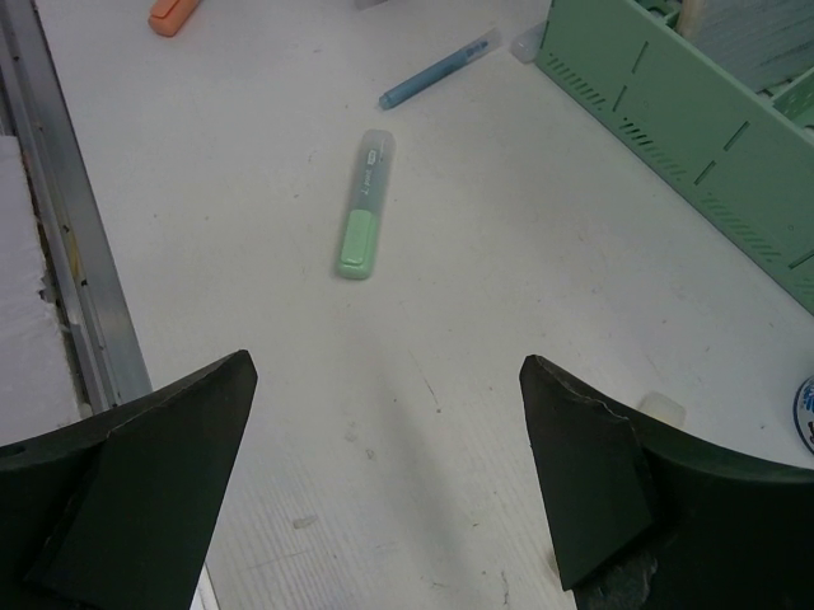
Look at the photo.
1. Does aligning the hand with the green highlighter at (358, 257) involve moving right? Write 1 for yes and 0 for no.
0
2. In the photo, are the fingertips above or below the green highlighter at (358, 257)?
below
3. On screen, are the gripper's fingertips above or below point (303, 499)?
above
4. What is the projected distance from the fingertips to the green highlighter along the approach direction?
153 mm
